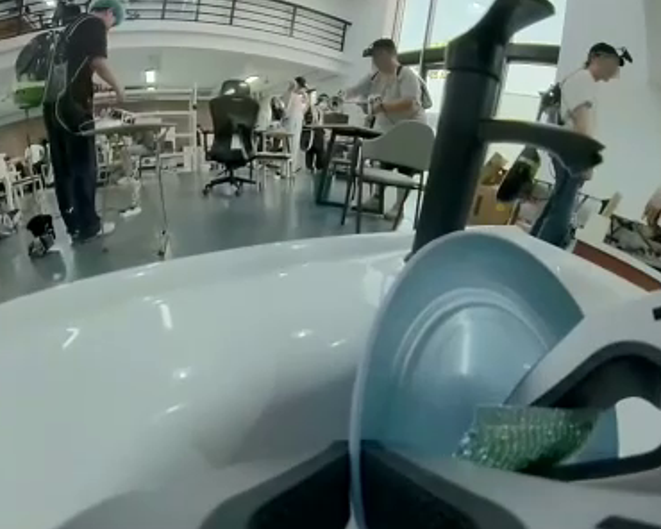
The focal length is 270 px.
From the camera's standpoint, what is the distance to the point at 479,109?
15.8cm

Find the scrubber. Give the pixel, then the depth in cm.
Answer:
(527, 438), 7.8 cm

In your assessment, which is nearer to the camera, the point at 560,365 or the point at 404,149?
the point at 560,365

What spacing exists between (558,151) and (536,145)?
0.047ft

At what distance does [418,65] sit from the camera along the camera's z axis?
424.0cm

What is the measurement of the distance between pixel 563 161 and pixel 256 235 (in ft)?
5.69

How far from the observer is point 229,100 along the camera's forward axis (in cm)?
239.0

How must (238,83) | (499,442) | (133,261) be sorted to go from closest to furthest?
(499,442) < (133,261) < (238,83)

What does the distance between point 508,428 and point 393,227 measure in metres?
2.13

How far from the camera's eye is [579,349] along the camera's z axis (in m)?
0.08

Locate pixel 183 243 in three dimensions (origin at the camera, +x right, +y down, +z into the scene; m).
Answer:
(-0.865, -0.139, 1.509)

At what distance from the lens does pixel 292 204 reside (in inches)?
101.40

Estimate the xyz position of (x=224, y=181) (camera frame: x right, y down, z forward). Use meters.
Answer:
(-1.187, -0.949, 2.944)

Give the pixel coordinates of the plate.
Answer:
[476, 335]

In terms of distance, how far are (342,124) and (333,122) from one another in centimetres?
10.9

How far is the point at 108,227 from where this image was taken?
155.2cm

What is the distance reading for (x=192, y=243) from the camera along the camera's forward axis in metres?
1.52

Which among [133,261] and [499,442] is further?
[133,261]

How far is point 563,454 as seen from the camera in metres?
0.07
